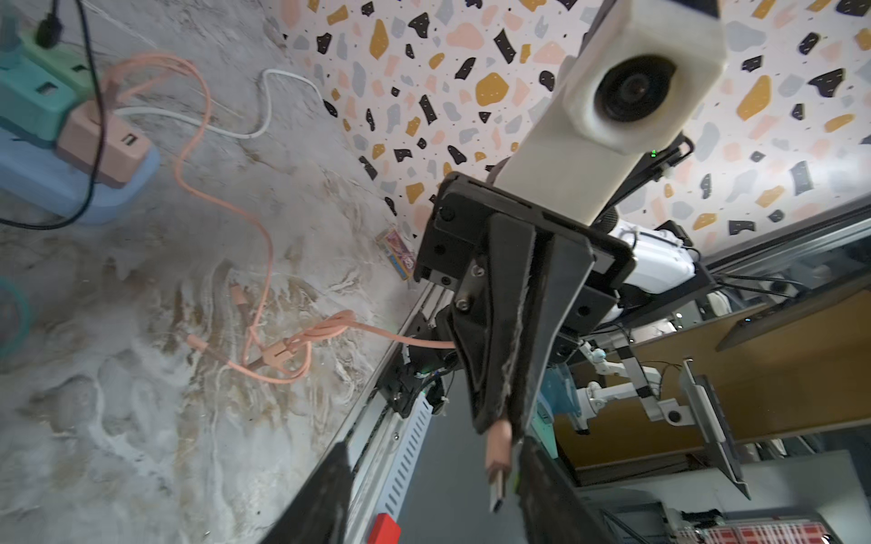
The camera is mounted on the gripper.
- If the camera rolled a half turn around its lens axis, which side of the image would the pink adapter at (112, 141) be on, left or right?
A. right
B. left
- A.
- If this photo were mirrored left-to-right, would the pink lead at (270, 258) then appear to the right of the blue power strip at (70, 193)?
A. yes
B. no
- B.
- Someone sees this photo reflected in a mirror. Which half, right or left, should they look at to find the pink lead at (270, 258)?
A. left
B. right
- B.
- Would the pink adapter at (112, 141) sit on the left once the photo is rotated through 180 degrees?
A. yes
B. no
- B.
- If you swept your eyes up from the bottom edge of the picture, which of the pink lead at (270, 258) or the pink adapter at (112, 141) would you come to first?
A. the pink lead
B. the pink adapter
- A.
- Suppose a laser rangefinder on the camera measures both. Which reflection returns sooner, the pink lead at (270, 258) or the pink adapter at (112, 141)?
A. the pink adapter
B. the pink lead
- A.
